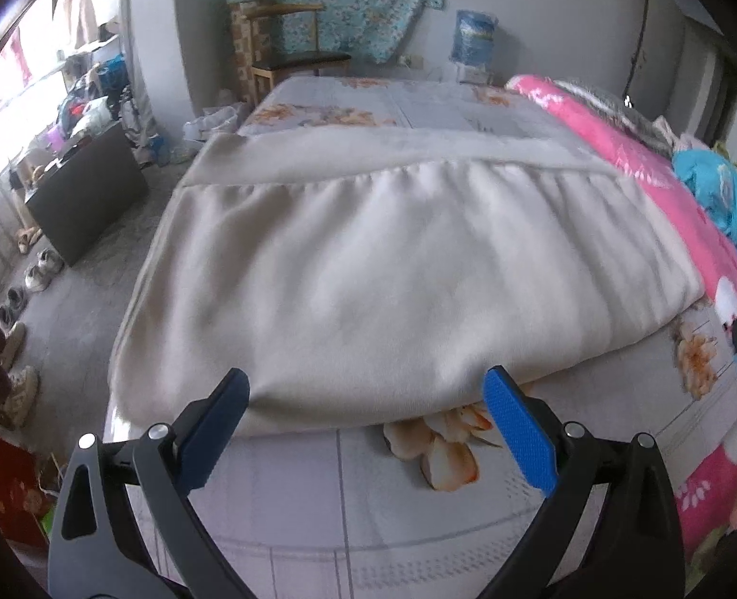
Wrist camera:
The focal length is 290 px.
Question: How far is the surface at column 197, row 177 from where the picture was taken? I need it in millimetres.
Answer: The surface at column 197, row 177 sits about 177 millimetres away.

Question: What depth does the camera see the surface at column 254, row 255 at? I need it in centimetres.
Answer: Close to 16.0 centimetres.

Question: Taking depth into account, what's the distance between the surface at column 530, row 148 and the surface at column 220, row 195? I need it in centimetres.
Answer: 28.4 centimetres or so.

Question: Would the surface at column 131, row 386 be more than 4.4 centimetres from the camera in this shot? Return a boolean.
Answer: true

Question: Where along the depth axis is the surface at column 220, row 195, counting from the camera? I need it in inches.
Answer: That's 6.6 inches.

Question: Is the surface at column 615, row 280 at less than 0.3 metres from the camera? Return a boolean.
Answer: true

